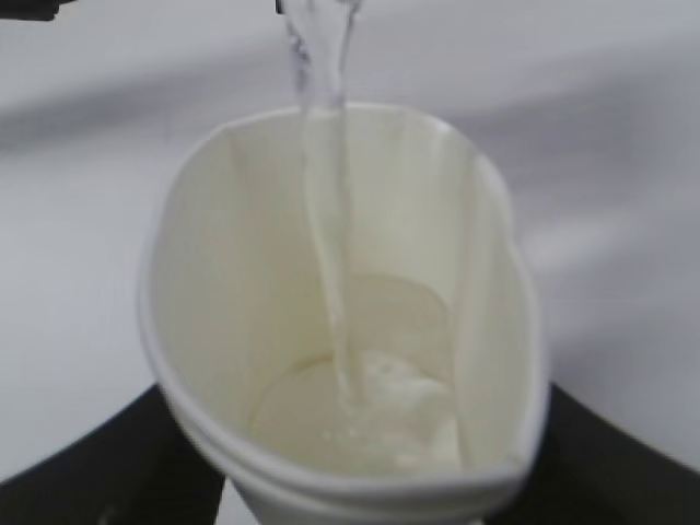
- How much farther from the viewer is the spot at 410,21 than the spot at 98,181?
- 10.1 cm
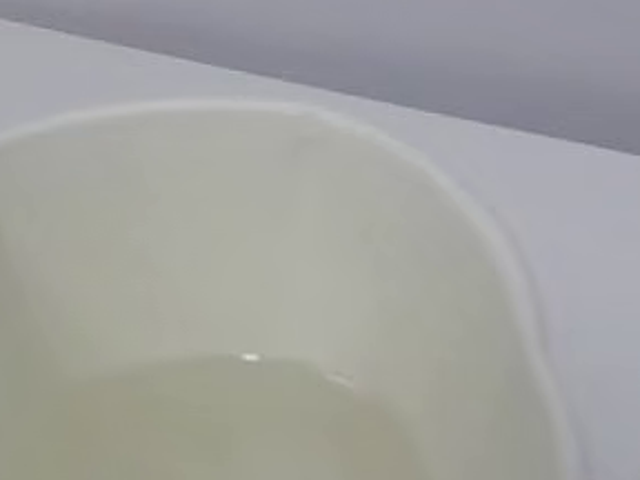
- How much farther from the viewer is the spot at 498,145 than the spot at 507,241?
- 5.7 cm
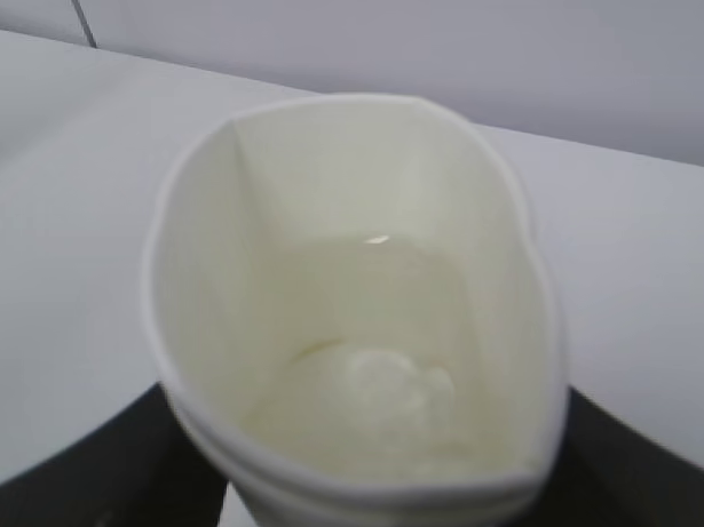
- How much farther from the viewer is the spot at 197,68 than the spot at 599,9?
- 13.9 cm
